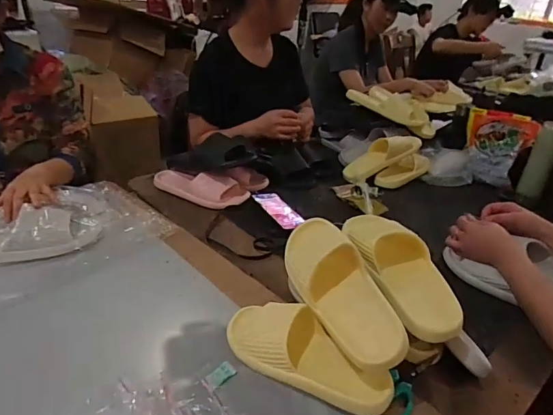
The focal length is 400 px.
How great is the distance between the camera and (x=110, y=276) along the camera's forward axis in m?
0.732

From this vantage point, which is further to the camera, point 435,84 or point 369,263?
point 435,84

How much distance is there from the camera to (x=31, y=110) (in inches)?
41.72

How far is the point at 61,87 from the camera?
106.7 cm

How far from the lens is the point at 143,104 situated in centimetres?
246.3

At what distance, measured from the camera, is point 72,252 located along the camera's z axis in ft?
2.540

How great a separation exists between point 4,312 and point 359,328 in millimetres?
556

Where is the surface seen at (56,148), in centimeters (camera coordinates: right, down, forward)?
(-61.0, -16.4, 112.2)

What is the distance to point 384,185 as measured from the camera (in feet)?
3.871

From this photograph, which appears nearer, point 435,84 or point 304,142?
point 304,142

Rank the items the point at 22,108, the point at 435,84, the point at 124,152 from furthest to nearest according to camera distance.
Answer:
the point at 124,152 → the point at 435,84 → the point at 22,108

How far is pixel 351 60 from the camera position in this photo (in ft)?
5.956

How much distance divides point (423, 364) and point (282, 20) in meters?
1.084

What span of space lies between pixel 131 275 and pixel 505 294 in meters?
0.685

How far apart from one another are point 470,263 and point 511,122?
0.696 metres

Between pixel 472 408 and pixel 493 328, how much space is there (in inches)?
6.69

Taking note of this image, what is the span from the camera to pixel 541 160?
116.8 cm

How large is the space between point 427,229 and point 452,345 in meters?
0.409

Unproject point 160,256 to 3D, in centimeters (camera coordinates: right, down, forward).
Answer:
(-22.6, 9.5, 78.9)

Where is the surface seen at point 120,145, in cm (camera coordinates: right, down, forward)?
(-92.0, -36.8, 238.6)

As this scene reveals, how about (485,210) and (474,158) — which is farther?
(474,158)

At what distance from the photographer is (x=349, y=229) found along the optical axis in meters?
0.674

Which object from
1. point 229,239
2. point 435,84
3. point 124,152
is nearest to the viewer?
point 229,239
